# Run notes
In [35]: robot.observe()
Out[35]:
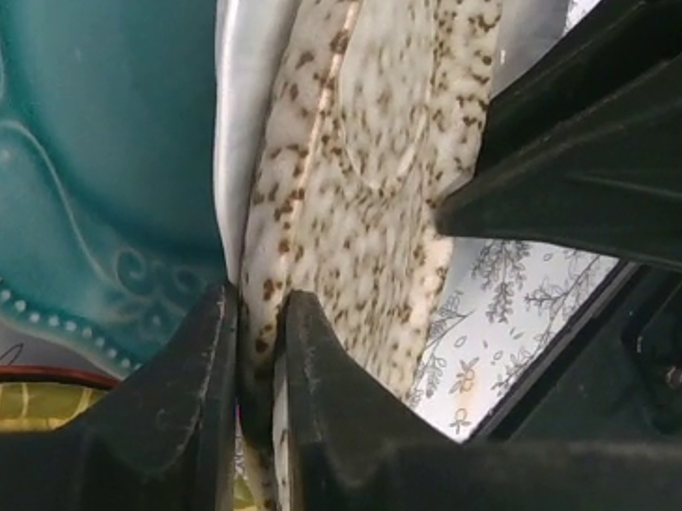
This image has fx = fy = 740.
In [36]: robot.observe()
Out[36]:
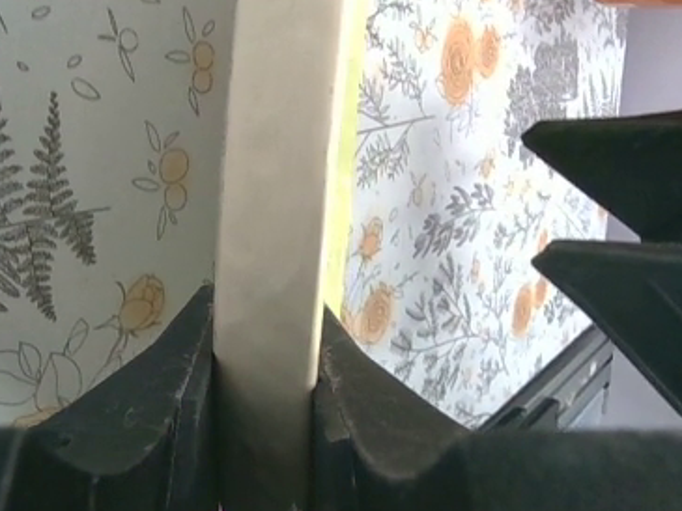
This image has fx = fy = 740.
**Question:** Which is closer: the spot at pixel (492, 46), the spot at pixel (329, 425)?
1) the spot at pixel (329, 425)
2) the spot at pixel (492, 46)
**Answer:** 1

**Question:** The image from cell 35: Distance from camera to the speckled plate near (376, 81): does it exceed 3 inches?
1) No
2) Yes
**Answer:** 2

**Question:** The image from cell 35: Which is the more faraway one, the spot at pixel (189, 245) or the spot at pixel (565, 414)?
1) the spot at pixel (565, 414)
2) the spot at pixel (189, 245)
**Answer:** 1

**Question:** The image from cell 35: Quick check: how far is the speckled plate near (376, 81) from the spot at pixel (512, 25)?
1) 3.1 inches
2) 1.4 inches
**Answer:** 1

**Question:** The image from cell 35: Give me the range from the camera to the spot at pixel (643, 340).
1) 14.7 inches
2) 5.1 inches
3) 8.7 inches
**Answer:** 1

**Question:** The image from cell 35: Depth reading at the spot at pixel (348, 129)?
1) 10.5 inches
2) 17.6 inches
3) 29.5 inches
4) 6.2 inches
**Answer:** 4

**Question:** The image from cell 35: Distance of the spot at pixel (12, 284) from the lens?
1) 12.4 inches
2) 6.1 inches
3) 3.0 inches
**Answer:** 2

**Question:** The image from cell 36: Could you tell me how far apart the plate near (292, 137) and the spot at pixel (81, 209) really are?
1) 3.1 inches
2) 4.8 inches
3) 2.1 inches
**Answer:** 2

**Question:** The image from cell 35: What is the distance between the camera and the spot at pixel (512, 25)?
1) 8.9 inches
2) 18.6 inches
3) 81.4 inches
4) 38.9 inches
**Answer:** 1

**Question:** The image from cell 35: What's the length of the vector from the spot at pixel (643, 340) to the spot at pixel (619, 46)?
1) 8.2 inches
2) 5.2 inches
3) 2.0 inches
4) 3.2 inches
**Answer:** 1

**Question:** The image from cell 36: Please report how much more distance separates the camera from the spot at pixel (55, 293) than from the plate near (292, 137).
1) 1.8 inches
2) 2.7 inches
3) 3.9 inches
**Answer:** 3

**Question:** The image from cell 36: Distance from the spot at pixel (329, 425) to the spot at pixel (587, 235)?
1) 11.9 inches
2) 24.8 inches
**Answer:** 2

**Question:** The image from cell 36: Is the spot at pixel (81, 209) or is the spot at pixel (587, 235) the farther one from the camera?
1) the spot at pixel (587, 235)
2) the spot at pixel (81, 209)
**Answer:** 1

